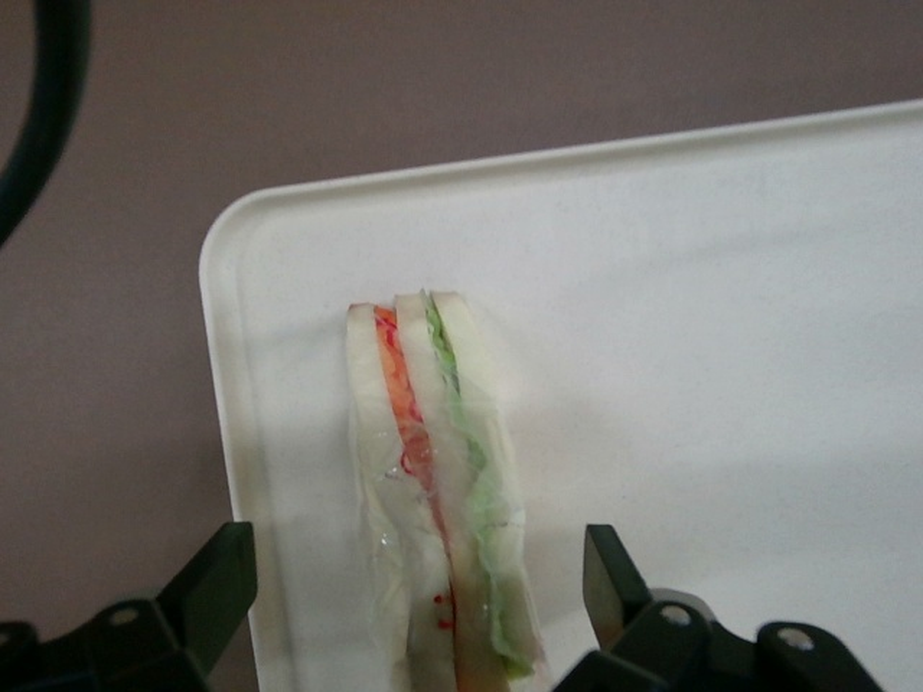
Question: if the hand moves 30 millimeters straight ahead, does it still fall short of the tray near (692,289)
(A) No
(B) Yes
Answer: (B) Yes

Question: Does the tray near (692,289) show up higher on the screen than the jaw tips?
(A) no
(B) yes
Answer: (B) yes

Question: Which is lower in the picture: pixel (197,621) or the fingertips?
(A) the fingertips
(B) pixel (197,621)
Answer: (B) pixel (197,621)

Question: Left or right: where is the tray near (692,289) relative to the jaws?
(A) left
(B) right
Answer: (B) right

